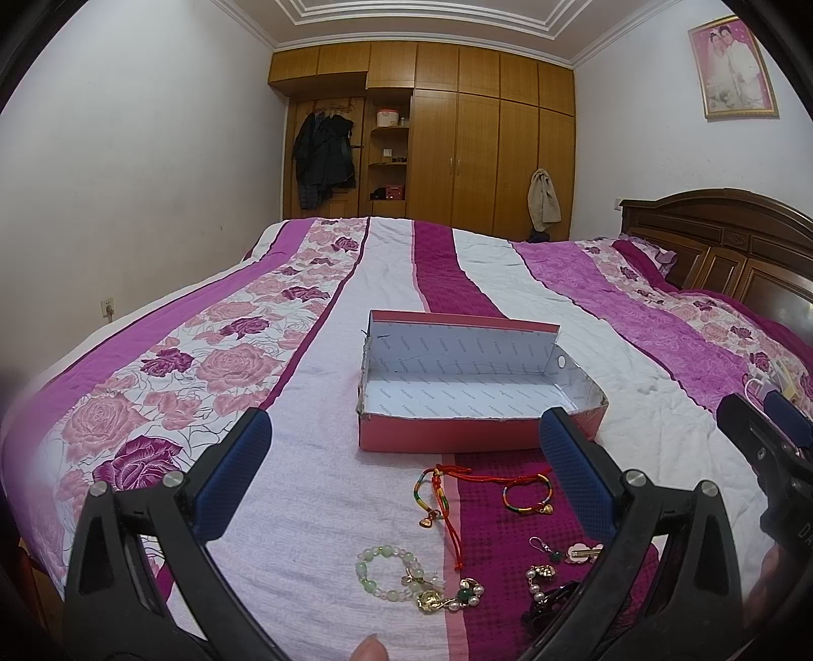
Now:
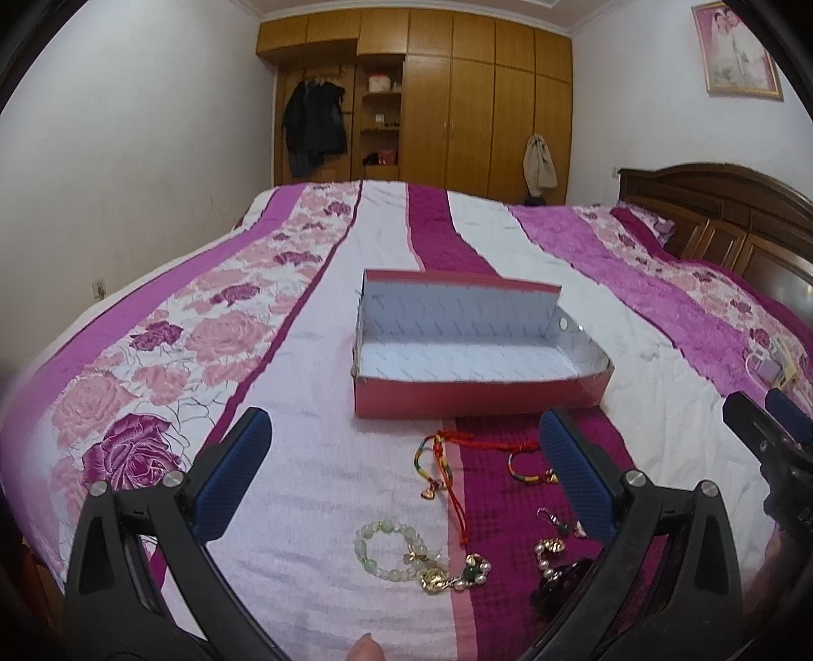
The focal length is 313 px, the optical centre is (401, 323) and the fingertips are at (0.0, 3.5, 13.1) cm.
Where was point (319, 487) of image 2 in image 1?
[324, 513]
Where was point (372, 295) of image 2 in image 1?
[377, 335]
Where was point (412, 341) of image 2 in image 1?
[415, 380]
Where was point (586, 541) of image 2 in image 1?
[576, 567]
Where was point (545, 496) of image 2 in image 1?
[538, 525]
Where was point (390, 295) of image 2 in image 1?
[395, 335]
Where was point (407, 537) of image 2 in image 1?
[406, 561]
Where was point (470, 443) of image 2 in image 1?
[467, 476]
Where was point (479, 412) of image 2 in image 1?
[477, 448]
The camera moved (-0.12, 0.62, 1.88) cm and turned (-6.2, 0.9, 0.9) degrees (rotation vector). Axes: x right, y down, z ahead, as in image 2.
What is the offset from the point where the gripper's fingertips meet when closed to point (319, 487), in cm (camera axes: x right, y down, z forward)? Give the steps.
Same point in image 1: (324, 513)
Lens distortion: too large to triangulate
Depth by eye ≈ 20.2 cm
Right of the camera ≈ -6.0 cm
Down from the camera ≈ 12.0 cm
From the fingertips = (right, down, depth) - fingertips = (-6.0, 12.0, 20.2) - (0.0, 3.5, 13.1) = (-6.0, 8.5, 7.1) cm
Between the fingers? no
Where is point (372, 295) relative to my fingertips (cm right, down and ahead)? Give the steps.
Same point in image 1: (377, 335)
Lens distortion: small
Corrected for the turn = (377, 335) rotated by (6.2, -0.9, -0.9) degrees = (372, 301)
Parallax in y = 301 - 295 = 6 px, too small to triangulate
Depth by eye ≈ 38.5 cm
Right of the camera = (x - centre x) × depth / focal length = (372 - 401) × 38.5 / 313 = -3.6 cm
Down from the camera = (y - centre y) × depth / focal length = (295 - 323) × 38.5 / 313 = -3.4 cm
From the fingertips = (right, down, depth) - fingertips = (-3.6, -3.4, 38.5) - (0.0, 3.5, 13.1) = (-3.6, -6.9, 25.4) cm
Between the fingers? no
